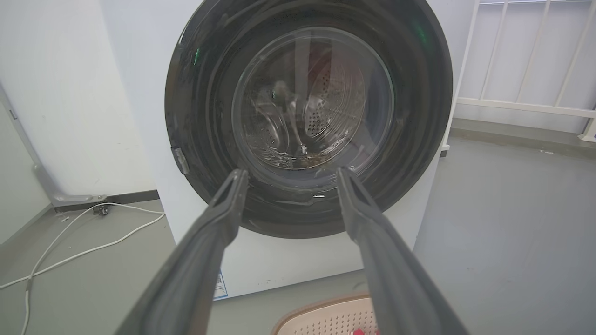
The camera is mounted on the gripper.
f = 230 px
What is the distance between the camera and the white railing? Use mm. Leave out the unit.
1411
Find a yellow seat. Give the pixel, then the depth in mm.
not visible
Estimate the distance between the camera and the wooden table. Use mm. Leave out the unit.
no wooden table in view
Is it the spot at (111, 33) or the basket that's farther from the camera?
basket
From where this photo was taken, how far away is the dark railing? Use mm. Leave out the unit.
not found
